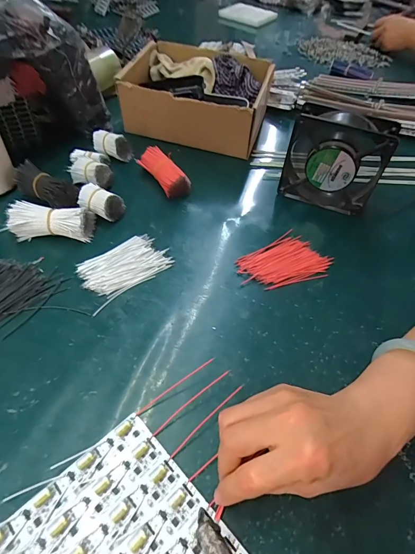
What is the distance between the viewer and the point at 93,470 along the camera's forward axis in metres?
0.259

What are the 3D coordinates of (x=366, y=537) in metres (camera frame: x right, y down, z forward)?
(0.116, 0.189, 0.243)

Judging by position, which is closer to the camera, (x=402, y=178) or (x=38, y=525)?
(x=38, y=525)

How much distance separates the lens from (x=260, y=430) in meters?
0.225

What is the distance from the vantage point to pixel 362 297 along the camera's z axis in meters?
0.379

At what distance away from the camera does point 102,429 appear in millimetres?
279

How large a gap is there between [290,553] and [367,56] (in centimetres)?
101.9

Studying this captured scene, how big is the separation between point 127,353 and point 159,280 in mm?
92

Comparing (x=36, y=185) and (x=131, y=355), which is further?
(x=36, y=185)

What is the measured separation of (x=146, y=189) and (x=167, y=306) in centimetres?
19.5

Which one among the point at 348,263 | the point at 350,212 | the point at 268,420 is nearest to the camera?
the point at 268,420

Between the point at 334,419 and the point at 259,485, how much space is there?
0.219 ft

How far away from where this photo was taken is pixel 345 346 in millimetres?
340

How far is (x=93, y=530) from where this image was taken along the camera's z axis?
23.6 centimetres

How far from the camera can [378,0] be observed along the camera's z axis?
1.107 metres

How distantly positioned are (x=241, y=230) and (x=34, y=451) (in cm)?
31.7

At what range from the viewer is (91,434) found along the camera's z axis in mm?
275

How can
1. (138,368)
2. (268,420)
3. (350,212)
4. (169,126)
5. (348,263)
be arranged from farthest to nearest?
(169,126) > (350,212) > (348,263) > (138,368) > (268,420)

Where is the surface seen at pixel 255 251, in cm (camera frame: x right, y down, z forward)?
(5.9, -3.2, 41.3)

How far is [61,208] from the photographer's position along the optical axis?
0.395 meters

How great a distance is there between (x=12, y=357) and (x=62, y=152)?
0.361 m

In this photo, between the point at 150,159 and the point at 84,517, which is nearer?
the point at 84,517

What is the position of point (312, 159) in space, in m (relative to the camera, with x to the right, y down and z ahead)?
(0.131, -0.147, 0.417)
